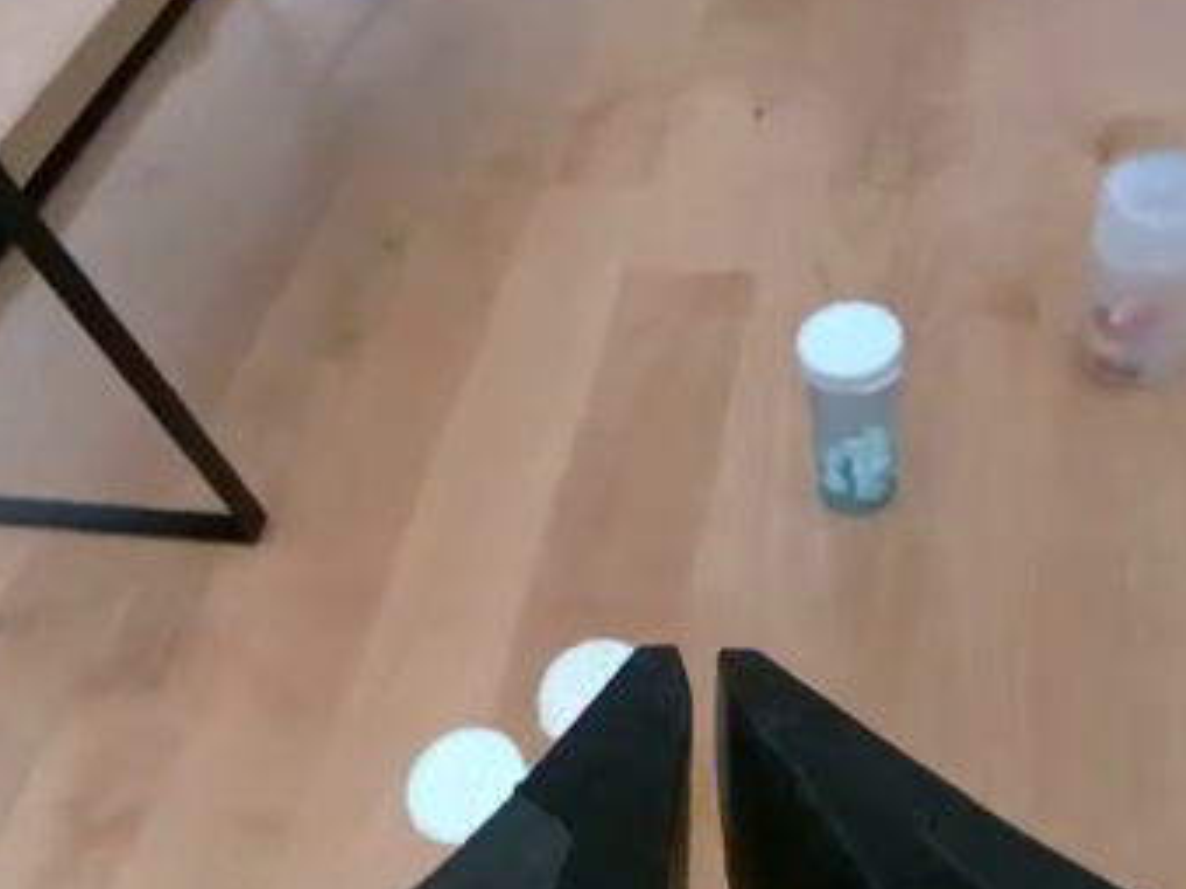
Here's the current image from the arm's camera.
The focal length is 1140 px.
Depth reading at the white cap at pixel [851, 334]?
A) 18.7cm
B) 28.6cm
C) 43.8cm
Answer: B) 28.6cm
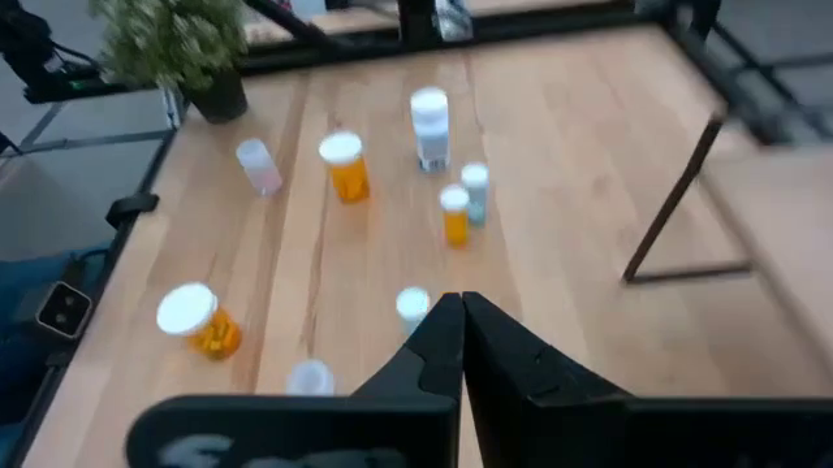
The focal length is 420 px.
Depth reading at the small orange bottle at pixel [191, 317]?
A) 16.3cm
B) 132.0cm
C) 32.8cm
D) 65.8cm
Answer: C) 32.8cm
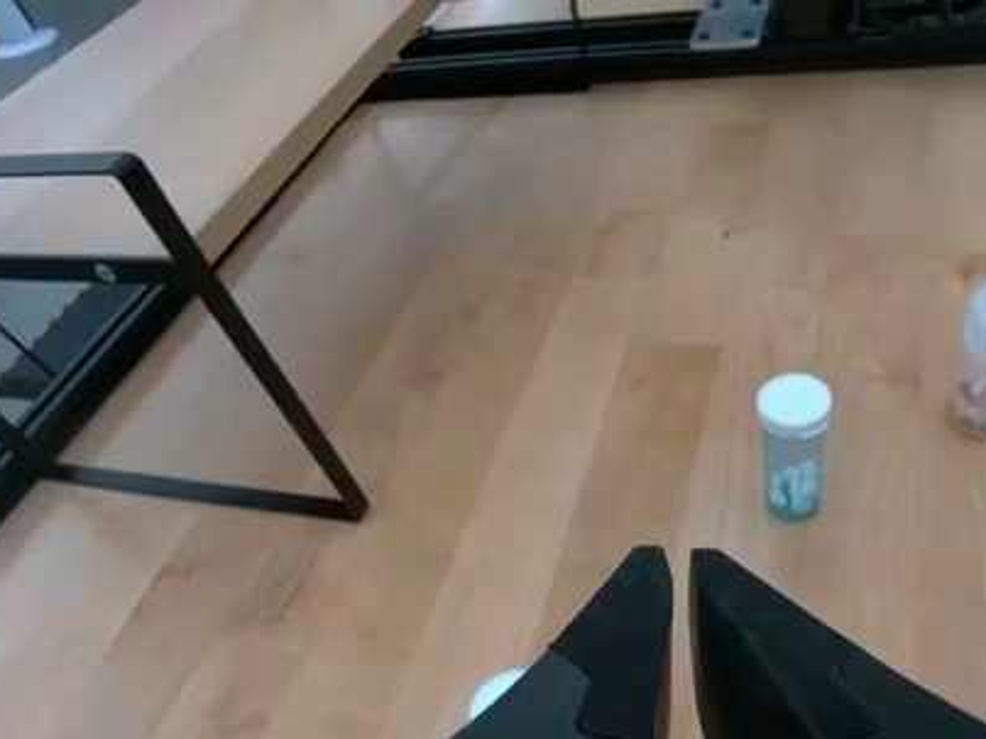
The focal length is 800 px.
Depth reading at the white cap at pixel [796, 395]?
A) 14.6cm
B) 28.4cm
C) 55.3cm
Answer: B) 28.4cm
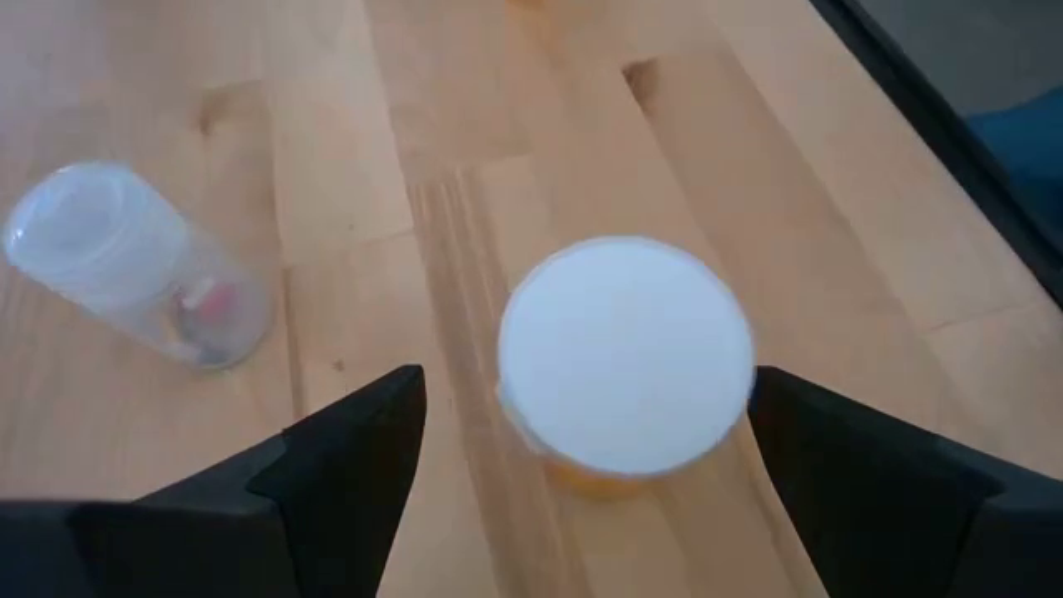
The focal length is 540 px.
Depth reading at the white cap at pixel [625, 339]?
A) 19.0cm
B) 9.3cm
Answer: B) 9.3cm
